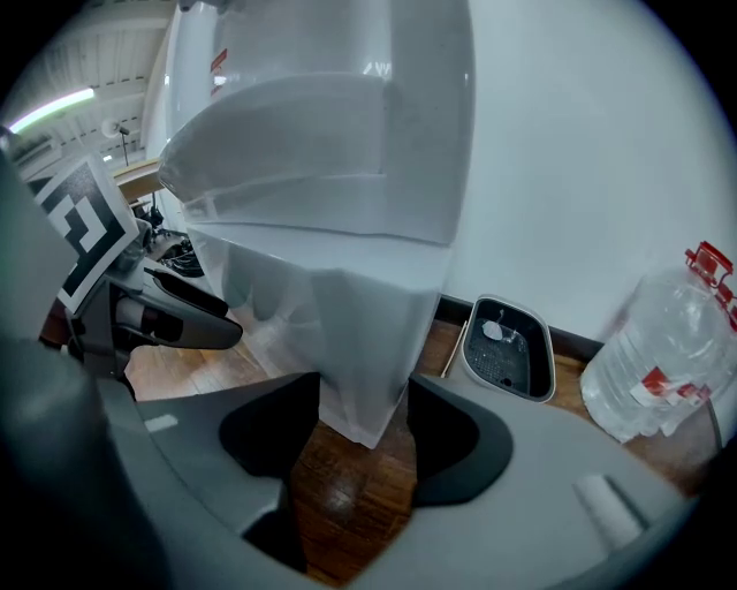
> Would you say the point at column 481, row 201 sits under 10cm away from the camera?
no
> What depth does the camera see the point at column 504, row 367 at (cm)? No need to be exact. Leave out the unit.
27
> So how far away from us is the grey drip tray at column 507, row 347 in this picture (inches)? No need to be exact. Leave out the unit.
12
